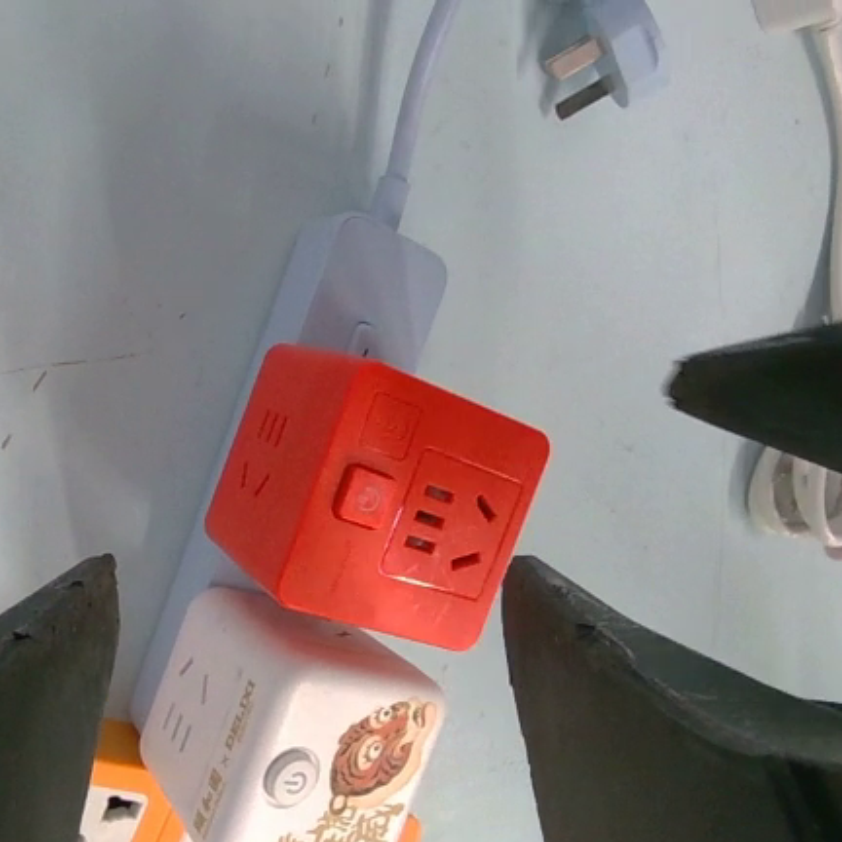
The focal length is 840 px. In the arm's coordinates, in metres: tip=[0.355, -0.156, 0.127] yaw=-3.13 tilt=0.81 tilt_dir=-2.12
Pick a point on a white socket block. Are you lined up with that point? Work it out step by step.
White socket block: pixel (297, 716)
Spot straight below the gripper: (120, 461)
Gap right in the picture ≈ 0.014 m
Gap up in the picture ≈ -0.048 m
Picture right, in the arm's axes = (cos(yaw), sin(yaw)) = (cos(-3.13), sin(-3.13)) = (-1.000, -0.012)
Picture up, in the arm's axes = (-sin(yaw), cos(yaw)) = (0.012, -1.000)
Move = gap right * picture right + gap up * picture up = 0.014 * (-1.000, -0.012) + (-0.048) * (0.012, -1.000) = (-0.015, 0.048) m
New position = tip + move = (0.355, -0.156) + (-0.015, 0.048) = (0.340, -0.108) m
Distance to move = sqrt((-0.015)^2 + 0.048^2) = 0.050 m
Lined up (within 0.02 m)? 0.050 >= 0.02, so no
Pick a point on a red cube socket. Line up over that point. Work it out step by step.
Red cube socket: pixel (377, 478)
Spot straight below the gripper: (120, 461)
Gap right in the picture ≈ 0.034 m
Gap up in the picture ≈ 0.008 m (as if seen from straight overhead; perspective puts the point's pixel below the landing spot)
Picture right, in the arm's axes = (cos(yaw), sin(yaw)) = (cos(-3.13), sin(-3.13)) = (-1.000, -0.012)
Picture up, in the arm's axes = (-sin(yaw), cos(yaw)) = (0.012, -1.000)
Move = gap right * picture right + gap up * picture up = 0.034 * (-1.000, -0.012) + 0.008 * (0.012, -1.000) = (-0.034, -0.008) m
New position = tip + move = (0.355, -0.156) + (-0.034, -0.008) = (0.321, -0.164) m
Distance to move = sqrt((-0.034)^2 + (-0.008)^2) = 0.035 m
Lined up before moving (within 0.02 m)? 0.035 >= 0.02, so no
